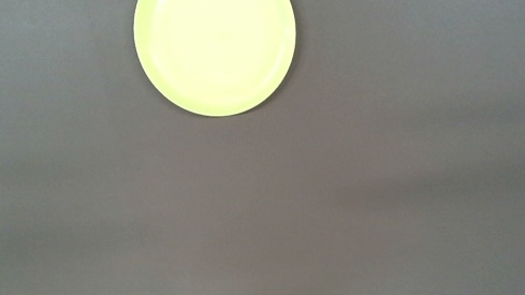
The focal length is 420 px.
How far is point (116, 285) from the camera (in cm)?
59.5
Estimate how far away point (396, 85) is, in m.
0.502
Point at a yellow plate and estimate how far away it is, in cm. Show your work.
Pixel: (213, 18)
Edges: (134, 30), (294, 30)
Apparent size = 294 - 134 = 160 px
Physical size: about 18.3 cm
Distance = focal length * physical size / apparent size = 420 * 18.3 / 160 = 48.0 cm
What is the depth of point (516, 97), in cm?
50.5
